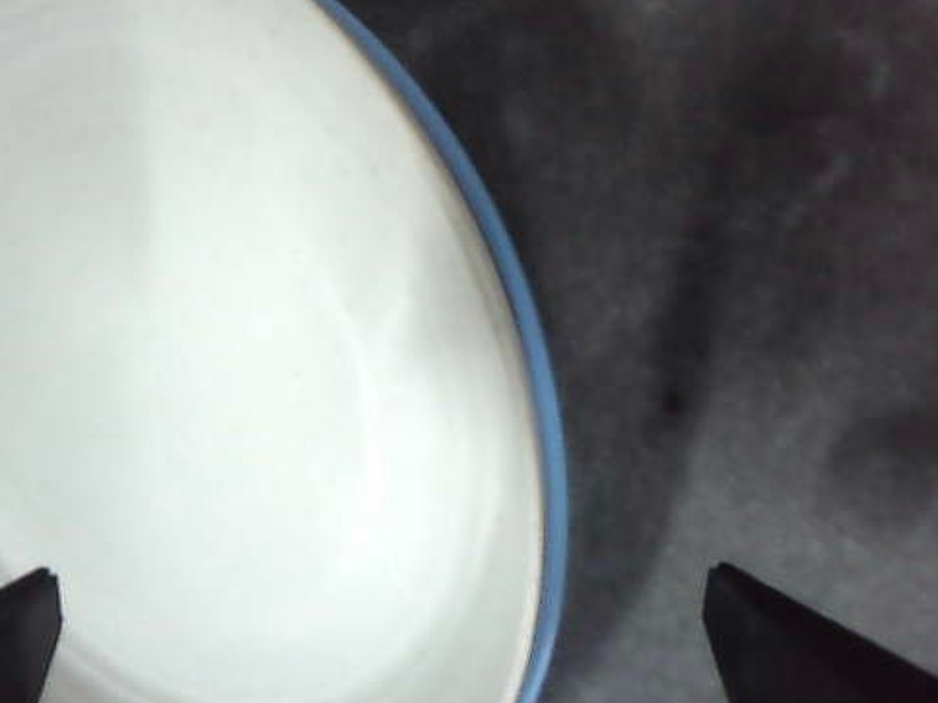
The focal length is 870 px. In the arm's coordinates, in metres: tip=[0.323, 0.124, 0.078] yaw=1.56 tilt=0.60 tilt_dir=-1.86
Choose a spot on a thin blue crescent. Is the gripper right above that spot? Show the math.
Thin blue crescent: at (554, 474)
Going straight down, the gripper lands at: (517, 506)
Offset right in the picture ≈ 0.007 m
Offset up in the picture ≈ 0.008 m
Picture right, in the arm's axes = (cos(yaw), sin(yaw)) = (cos(1.56), sin(1.56)) = (0.011, 1.000)
Picture up, in the arm's axes = (-sin(yaw), cos(yaw)) = (-1.000, 0.011)
Move = offset right × picture right + offset up × picture up = 0.007 × (0.011, 1.000) + 0.008 × (-1.000, 0.011) = (-0.008, 0.007) m
Target = tip + move = (0.323, 0.124) + (-0.008, 0.007) = (0.315, 0.131) m
Distance to move = √((-0.008)² + 0.007²) = 0.011 m
Lined up (within 0.02 m)? 0.011 < 0.02, so yes
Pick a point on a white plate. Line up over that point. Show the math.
White plate: at (156, 368)
Going straight down, the gripper lands at: (517, 506)
Offset right in the picture ≈ -0.090 m
Offset up in the picture ≈ 0.015 m
Picture right, in the arm's axes = (cos(yaw), sin(yaw)) = (cos(1.56), sin(1.56)) = (0.011, 1.000)
Picture up, in the arm's axes = (-sin(yaw), cos(yaw)) = (-1.000, 0.011)
Move = offset right × picture right + offset up × picture up = -0.090 × (0.011, 1.000) + 0.015 × (-1.000, 0.011) = (-0.016, -0.090) m
Target = tip + move = (0.323, 0.124) + (-0.016, -0.090) = (0.307, 0.034) m
Distance to move = √((-0.016)² + (-0.090)²) = 0.091 m
Lined up to begin with (within 0.02 m)? 0.091 ≥ 0.02, so no
